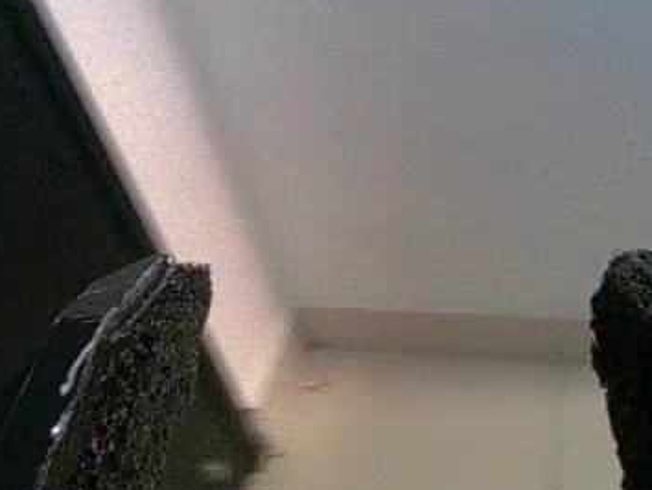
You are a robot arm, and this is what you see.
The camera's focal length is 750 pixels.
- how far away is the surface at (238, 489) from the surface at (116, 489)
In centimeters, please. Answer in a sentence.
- The Euclidean distance from the surface at (116, 489) to the surface at (238, 489) measures 87.5cm.
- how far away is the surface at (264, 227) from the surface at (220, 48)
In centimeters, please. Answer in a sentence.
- The Euclidean distance from the surface at (220, 48) to the surface at (264, 227) measures 22.9cm.
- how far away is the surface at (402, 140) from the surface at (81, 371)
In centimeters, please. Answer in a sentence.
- The Euclidean distance from the surface at (81, 371) to the surface at (402, 140) measures 76.6cm.
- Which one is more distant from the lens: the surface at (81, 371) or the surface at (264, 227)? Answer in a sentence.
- For the surface at (81, 371) versus the surface at (264, 227), the deeper object is the surface at (264, 227).
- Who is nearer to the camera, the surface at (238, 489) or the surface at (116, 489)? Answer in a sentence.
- In the depth comparison of the surface at (238, 489) and the surface at (116, 489), the closer one is the surface at (116, 489).
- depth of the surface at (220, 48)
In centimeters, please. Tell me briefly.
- The surface at (220, 48) is at a depth of 79.0cm.
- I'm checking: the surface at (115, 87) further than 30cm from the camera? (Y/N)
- Y
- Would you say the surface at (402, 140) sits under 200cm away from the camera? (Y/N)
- Y
